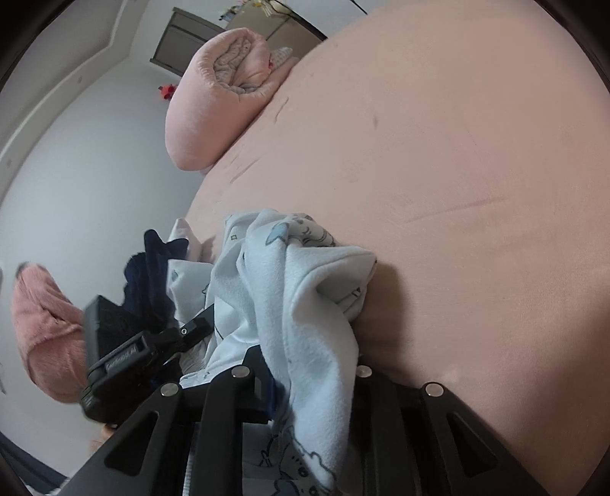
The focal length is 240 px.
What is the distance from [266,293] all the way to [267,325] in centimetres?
1.2

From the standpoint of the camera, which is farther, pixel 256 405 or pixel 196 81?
pixel 196 81

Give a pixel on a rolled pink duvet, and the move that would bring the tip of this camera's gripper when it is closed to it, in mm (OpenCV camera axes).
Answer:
[221, 95], offset (-263, -576, 441)

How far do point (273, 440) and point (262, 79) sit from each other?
0.97 meters

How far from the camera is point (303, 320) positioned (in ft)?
0.26

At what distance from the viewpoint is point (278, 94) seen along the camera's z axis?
618 millimetres

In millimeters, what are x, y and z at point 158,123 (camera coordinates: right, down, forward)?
(-1442, -1421, 1691)

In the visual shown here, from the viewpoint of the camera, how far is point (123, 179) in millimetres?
1509

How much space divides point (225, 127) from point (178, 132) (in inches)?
8.89

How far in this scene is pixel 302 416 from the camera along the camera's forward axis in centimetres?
6.9

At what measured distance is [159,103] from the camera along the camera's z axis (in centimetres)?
167.4

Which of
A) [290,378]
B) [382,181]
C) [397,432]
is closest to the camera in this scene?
[397,432]

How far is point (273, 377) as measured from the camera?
81 millimetres

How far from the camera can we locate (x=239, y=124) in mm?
683

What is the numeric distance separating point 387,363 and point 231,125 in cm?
83.1

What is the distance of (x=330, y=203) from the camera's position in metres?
0.17

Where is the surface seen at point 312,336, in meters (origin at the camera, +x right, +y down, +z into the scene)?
(0.003, 0.023, 0.076)
